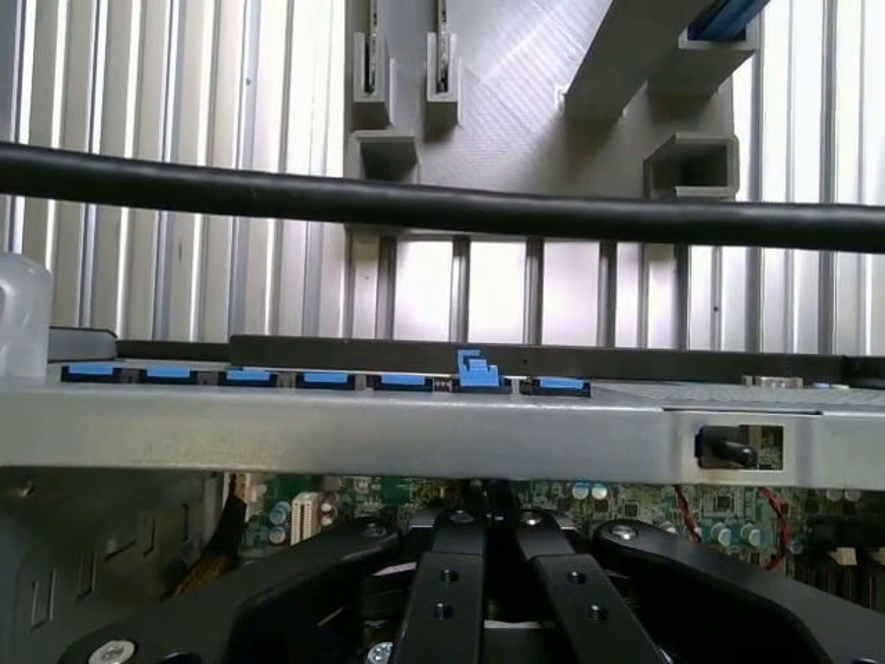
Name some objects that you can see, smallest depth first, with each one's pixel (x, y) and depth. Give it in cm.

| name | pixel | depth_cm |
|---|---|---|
| blue plastic clip | [86, 370] | 13.6 |
| blue plastic clip | [154, 372] | 13.7 |
| blue plastic clip | [311, 378] | 13.9 |
| blue plastic clip | [233, 375] | 13.9 |
| blue plastic clip | [407, 381] | 14.1 |
| blue plastic clip | [552, 383] | 14.2 |
| blue plastic clip | [473, 368] | 15.5 |
| black cable | [219, 556] | 20.3 |
| gray metal bracket | [632, 39] | 21.8 |
| gray metal bracket | [693, 67] | 26.3 |
| gray metal bracket | [372, 83] | 26.3 |
| green circuit board | [739, 522] | 26.7 |
| gray metal bracket | [441, 107] | 26.8 |
| gray metal bracket | [687, 165] | 27.4 |

